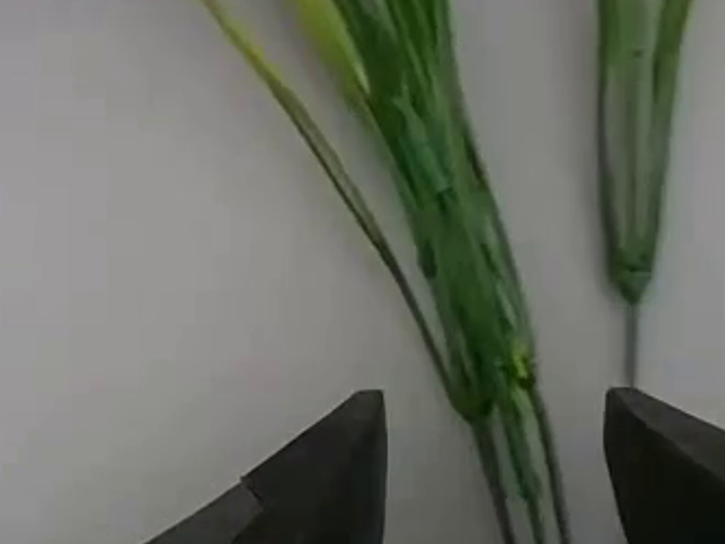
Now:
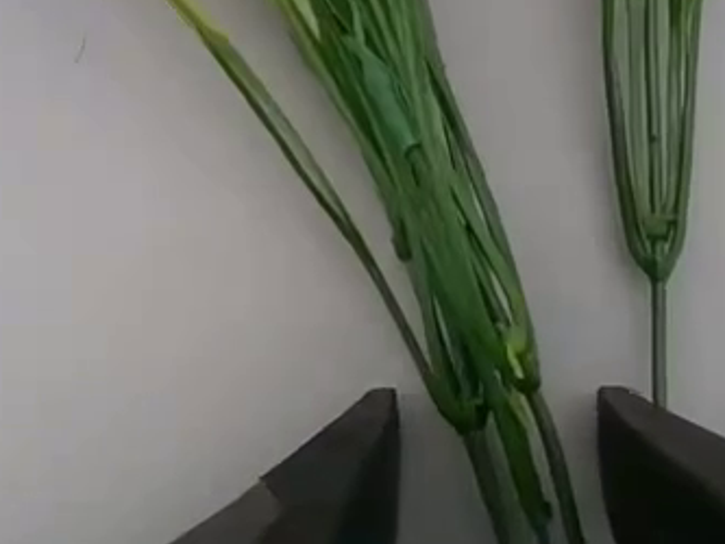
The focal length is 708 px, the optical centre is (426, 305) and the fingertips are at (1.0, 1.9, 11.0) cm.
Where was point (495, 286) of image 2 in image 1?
[503, 299]
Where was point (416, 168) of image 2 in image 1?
[446, 207]
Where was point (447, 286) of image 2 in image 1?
[465, 301]
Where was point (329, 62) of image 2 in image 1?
[378, 116]
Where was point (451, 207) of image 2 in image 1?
[472, 237]
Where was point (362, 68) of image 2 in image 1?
[406, 124]
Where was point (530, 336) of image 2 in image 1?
[531, 342]
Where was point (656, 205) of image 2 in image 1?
[635, 240]
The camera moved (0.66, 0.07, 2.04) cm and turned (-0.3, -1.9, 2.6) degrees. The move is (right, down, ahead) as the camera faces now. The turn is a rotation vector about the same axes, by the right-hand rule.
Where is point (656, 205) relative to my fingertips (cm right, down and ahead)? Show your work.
Same point in image 1: (635, 240)
Lens distortion: small
With the camera's turn undone = (635, 240) rotated by (0.3, 1.9, -2.6) degrees = (658, 226)
Disparity in y = 226 - 205 = 21 px
Pixels from centre = 226 - 305 = -79 px
Depth = (focal length * move down - pixels from centre * move ahead) / disparity = (708 * 0.07 - (-79) * 2.04) / 21 = (49.56 - (-161.16)) / 21 = 210.72 / 21 = 10.0 cm
Right of the camera = (x - centre x) * depth / focal length = (656 - 426) * 10.0 / 708 = 3.2 cm
Down from the camera = (y - centre y) * depth / focal length = (205 - 305) * 10.0 / 708 = -1.4 cm
From the fingertips = (right, down, depth) - fingertips = (3.2, -1.4, 10.0) - (1.0, 1.9, 11.0) = (2.2, -3.3, -1.0) cm
If I closed now, would that point be between the fingertips? no
